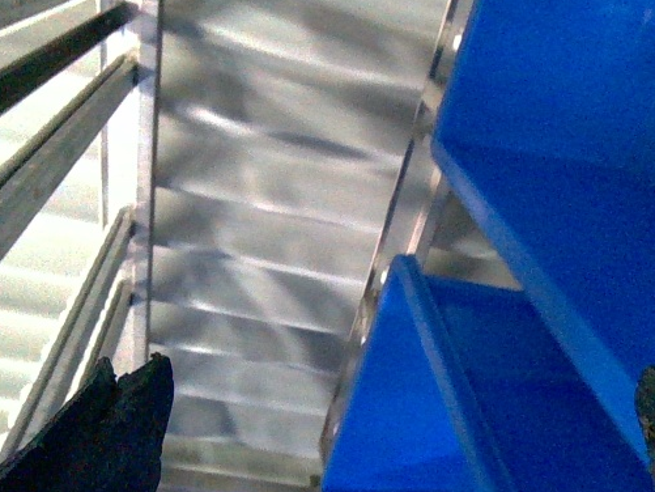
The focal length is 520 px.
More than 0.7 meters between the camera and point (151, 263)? Yes
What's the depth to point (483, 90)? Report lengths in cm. Close to 40.8 centimeters.
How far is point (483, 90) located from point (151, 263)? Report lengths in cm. I get 95.4 centimeters.
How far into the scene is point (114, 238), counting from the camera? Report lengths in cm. Approximately 105.1 centimeters.
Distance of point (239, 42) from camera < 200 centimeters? Yes
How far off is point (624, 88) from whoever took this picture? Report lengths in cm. 40.7 centimeters from the camera.
